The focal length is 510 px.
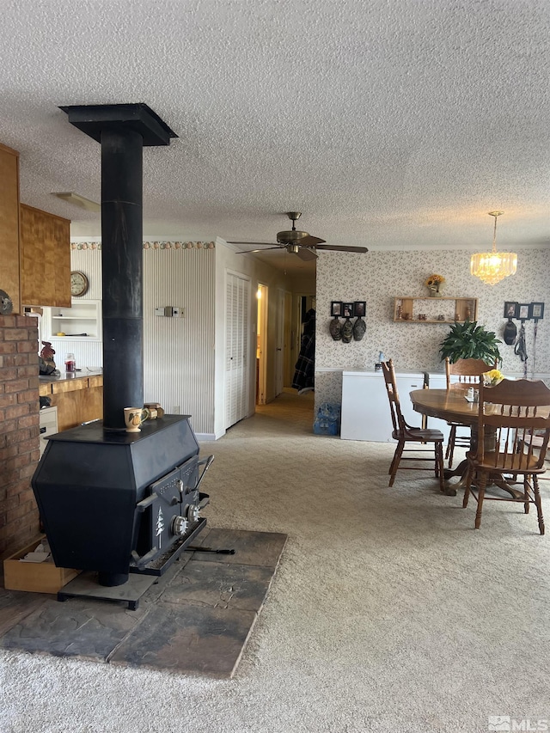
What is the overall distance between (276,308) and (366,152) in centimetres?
635

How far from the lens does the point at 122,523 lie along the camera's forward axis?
2238mm

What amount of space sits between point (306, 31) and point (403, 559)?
265cm

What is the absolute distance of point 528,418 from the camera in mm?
3238

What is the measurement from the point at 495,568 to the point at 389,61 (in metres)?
2.60

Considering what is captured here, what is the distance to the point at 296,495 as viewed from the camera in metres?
4.04

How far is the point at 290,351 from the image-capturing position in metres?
11.0

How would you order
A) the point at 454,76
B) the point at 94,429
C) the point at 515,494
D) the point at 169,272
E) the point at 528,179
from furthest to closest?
the point at 169,272, the point at 515,494, the point at 528,179, the point at 94,429, the point at 454,76

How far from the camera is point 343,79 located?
6.63 ft

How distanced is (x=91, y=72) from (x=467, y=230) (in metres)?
4.09

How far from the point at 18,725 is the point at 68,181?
3.25m

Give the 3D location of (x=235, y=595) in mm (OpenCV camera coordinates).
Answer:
(-194, 1135, 2525)

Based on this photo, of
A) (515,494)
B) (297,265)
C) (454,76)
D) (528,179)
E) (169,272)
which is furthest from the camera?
(297,265)

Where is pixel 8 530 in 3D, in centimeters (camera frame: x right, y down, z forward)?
(-150, 92, 285)

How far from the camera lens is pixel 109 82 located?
2104 mm

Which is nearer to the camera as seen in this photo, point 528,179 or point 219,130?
point 219,130

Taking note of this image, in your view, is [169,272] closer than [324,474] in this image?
No

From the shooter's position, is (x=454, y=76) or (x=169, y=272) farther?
(x=169, y=272)

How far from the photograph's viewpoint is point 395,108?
90.4 inches

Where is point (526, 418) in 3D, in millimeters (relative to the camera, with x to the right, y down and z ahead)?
(1603, 334, 3242)

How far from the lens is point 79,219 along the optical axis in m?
4.95

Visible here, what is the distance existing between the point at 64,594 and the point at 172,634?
0.62m

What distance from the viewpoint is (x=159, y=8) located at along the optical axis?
158cm
